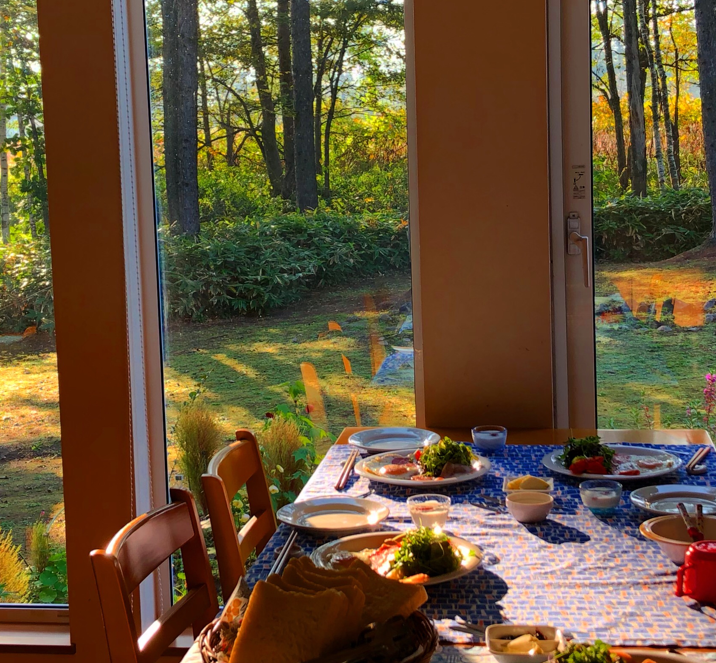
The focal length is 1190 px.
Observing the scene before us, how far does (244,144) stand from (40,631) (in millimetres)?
1453

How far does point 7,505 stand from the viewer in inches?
131

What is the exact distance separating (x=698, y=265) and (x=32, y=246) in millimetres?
1781

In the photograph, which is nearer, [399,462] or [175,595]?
[399,462]

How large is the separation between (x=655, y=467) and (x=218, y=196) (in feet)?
4.56

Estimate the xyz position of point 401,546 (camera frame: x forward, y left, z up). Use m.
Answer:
(1.86, -0.07, -0.33)

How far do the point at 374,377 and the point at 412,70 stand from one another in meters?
0.82

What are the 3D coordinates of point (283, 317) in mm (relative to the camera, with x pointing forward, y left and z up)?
(3262, 204, 40)

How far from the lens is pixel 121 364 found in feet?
10.2

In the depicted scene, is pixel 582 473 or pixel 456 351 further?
pixel 456 351

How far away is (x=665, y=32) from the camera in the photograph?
3074 millimetres

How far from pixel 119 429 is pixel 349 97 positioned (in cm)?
107

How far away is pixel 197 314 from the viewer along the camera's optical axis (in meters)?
3.26

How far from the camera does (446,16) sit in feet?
9.69

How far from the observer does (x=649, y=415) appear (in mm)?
3202

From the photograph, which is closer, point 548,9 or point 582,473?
point 582,473

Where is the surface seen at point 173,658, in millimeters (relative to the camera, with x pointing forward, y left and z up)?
(3192, 492, -868)

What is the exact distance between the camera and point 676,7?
306cm

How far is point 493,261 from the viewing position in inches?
120

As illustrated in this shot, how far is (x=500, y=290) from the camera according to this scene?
120 inches

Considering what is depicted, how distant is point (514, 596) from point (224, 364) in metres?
1.61
